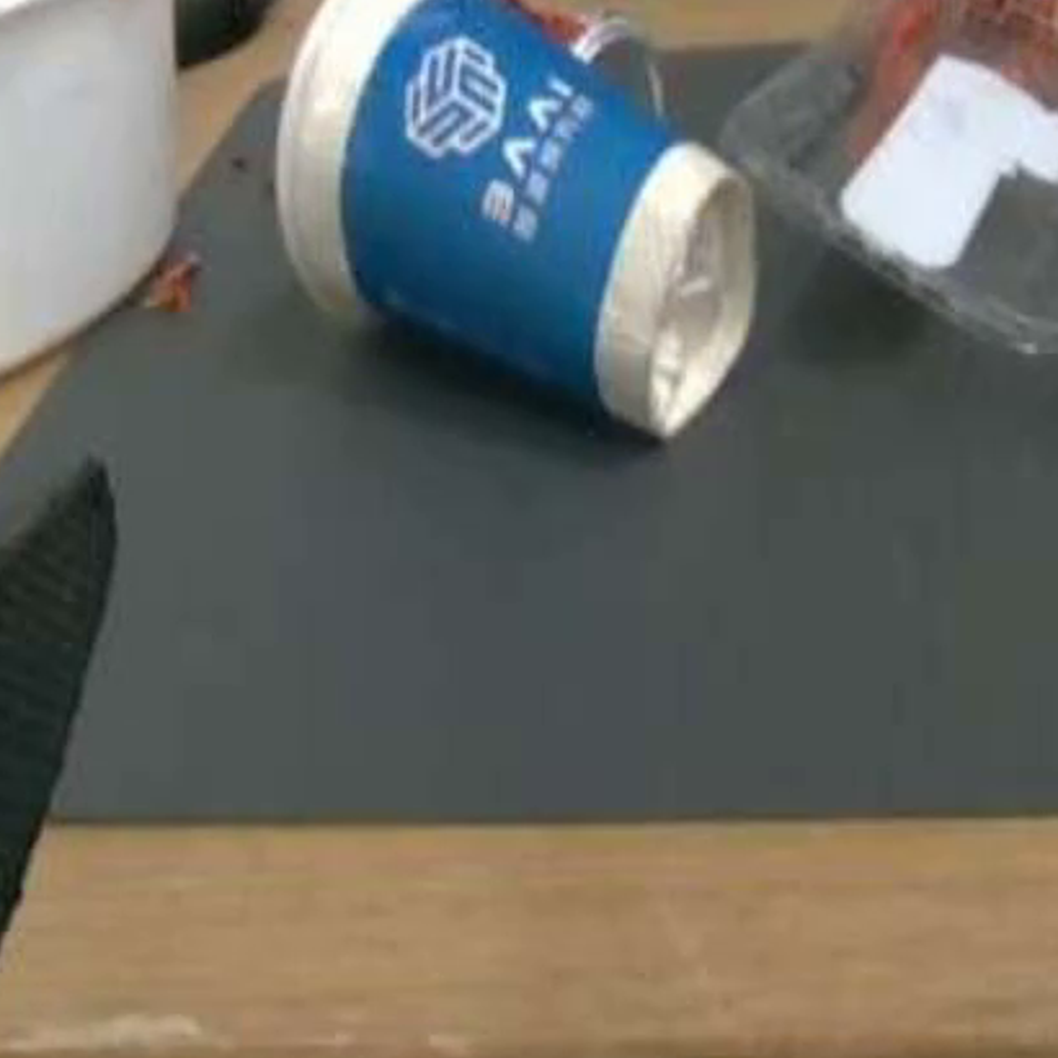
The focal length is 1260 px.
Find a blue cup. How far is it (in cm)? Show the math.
Location: (517, 176)
Opposite edges: (292, 68), (746, 339)
Span in the image = sqrt((746 - 292)^2 + (339 - 68)^2) = 529 px
True span ≈ 13.7 cm
Depth = focal length * true span / span in the image = 1260 * 13.7 / 529 = 32.6 cm
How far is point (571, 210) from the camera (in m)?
0.313
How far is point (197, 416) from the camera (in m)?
0.364
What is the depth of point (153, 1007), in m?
0.212
